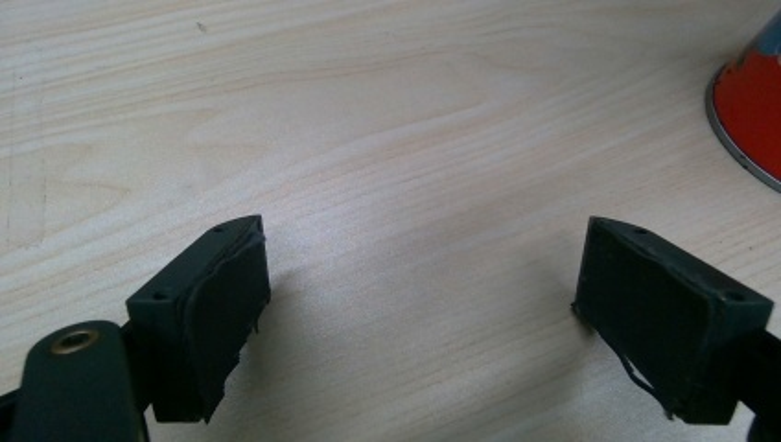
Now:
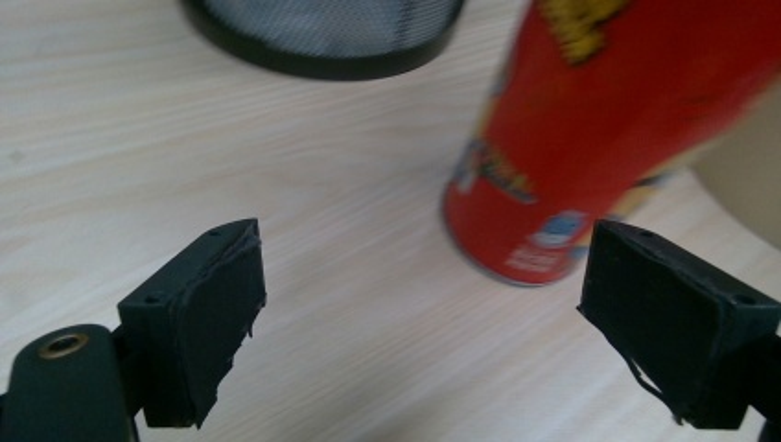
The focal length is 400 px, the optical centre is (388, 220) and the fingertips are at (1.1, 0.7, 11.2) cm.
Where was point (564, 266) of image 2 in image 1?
out of view
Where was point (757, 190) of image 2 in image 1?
out of view
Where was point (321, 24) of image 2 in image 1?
out of view
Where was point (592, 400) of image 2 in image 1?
out of view
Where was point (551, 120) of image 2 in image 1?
out of view
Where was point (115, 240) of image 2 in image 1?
[304, 117]
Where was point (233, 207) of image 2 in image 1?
[431, 90]
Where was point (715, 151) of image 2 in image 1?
out of view
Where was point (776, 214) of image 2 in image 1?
out of view
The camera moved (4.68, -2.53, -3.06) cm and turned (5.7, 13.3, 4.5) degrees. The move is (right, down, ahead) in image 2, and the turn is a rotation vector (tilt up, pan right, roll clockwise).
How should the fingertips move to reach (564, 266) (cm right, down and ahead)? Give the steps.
Match in image 1: out of view, so can't triangulate
Depth by eye ≈ 15.9 cm
Right of the camera = (x − centre x) × depth ÷ focal length = (564 − 388) × 15.9 ÷ 400 = 7.0 cm
Down from the camera = (y − centre y) × depth ÷ focal length = (266 − 220) × 15.9 ÷ 400 = 1.8 cm
From the fingertips = (right, down, depth) − fingertips = (7.0, 1.8, 15.9) − (1.1, 0.7, 11.2) = (5.9, 1.1, 4.7) cm
Would closing now pinch that exact spot? no
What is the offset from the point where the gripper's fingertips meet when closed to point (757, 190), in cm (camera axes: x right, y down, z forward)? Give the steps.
Match in image 1: out of view, so can't triangulate
Depth by eye ≈ 20.6 cm
Right of the camera ≈ 19.2 cm
Down from the camera ≈ -1.5 cm
From the fingertips = (right, down, depth) − fingertips = (19.2, -1.5, 20.6) − (1.1, 0.7, 11.2) = (18.1, -2.2, 9.4) cm
Would closing now pinch that exact spot? no
